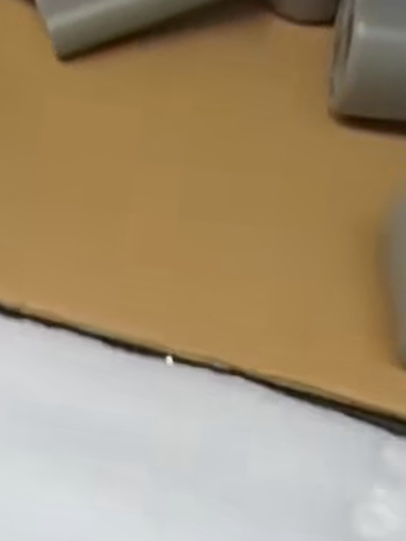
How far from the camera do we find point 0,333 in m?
0.364

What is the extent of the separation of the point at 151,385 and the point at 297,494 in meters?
0.068

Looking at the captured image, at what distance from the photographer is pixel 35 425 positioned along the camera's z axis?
13.53 inches

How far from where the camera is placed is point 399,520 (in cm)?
33.5

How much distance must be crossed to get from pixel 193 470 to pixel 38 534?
0.060m

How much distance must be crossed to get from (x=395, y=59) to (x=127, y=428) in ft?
0.605

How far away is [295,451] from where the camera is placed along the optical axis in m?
0.347

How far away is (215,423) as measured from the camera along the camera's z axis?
349 millimetres

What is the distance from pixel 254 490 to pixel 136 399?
5.6cm

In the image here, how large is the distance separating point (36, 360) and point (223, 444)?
7.9 centimetres

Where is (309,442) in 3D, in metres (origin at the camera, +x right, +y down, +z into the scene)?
(0.039, 0.064, 0.349)

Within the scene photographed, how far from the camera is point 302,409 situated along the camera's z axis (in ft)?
1.175

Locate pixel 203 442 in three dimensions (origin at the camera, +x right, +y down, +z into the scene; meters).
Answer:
(0.000, 0.063, 0.344)

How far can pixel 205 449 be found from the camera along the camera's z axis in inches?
13.49

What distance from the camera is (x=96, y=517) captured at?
0.326 metres

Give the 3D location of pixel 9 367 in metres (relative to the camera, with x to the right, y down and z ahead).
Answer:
(-0.074, 0.037, 0.356)

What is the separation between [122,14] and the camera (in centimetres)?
43.1
